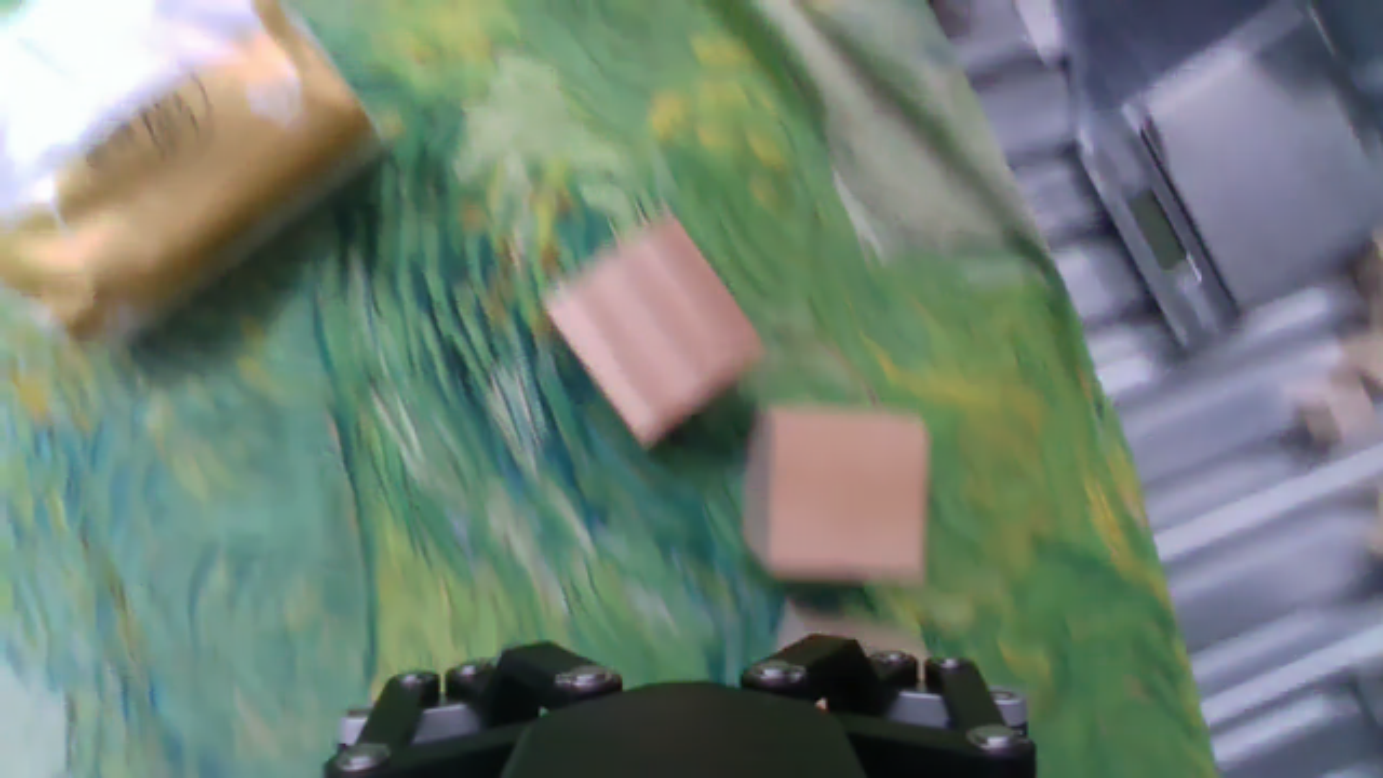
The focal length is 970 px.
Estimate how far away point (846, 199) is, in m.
0.411
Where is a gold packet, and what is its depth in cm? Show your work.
Pixel: (227, 152)
Edges: (41, 312), (330, 65)
Size in pixels = √((330 − 41)² + (312 − 65)²) = 380 px
Real size ≈ 12.3 cm
Depth = focal length × real size / size in pixels = 970 × 12.3 / 380 = 31.4 cm
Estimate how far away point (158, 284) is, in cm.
32.5
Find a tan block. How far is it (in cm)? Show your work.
Pixel: (655, 327)
Edges: (603, 256), (708, 401)
Size in pixels = √((708 − 603)² + (401 − 256)²) = 179 px
Real size ≈ 6.4 cm
Depth = focal length × real size / size in pixels = 970 × 6.4 / 179 = 34.7 cm
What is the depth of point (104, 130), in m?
0.312
